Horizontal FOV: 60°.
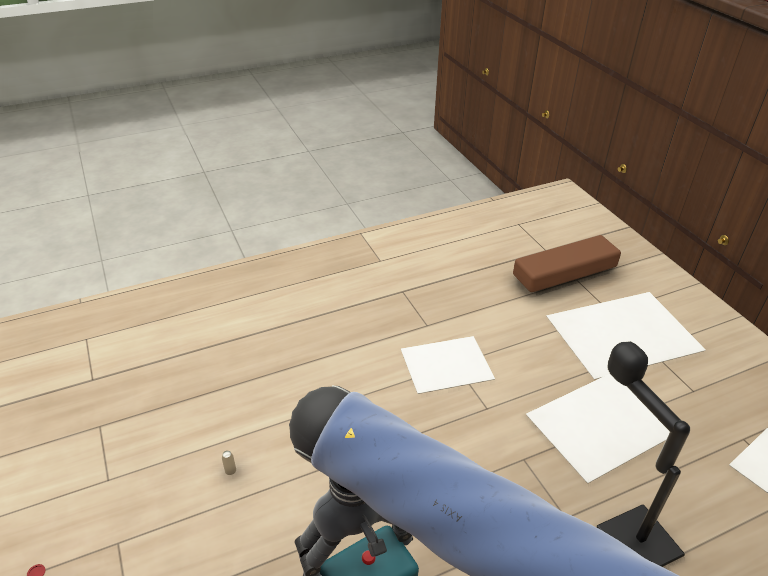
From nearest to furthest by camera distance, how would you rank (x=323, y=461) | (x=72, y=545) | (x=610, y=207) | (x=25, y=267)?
(x=323, y=461) < (x=72, y=545) < (x=610, y=207) < (x=25, y=267)

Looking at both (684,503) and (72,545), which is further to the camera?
(684,503)

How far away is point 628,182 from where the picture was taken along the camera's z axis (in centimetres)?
261.6

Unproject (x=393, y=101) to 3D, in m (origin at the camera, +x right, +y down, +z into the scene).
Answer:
(0.062, -1.217, 4.341)

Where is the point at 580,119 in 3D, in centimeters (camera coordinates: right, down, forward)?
(82.1, -70.4, 278.2)

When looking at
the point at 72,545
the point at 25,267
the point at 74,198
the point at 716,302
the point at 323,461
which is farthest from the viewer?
the point at 74,198

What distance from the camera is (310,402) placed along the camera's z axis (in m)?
0.728

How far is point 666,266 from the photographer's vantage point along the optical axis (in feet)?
5.918

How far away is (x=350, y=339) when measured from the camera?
1.573 metres

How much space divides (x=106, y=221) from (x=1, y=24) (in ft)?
5.516

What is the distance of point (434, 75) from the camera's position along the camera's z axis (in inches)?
184.04

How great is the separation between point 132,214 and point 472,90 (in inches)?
73.14

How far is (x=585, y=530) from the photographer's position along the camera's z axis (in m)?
0.543

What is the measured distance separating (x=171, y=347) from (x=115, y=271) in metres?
1.594

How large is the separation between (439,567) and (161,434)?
2.018ft

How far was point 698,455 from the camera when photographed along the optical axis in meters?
1.334

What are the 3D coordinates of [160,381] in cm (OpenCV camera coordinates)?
(-49.2, 20.6, 146.5)

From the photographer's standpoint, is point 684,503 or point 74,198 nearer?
point 684,503

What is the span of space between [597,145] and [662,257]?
102.8cm

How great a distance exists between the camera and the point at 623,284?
5.718 ft

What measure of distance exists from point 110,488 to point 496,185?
8.872ft

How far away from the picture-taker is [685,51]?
2209 millimetres

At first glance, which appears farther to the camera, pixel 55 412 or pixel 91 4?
pixel 91 4
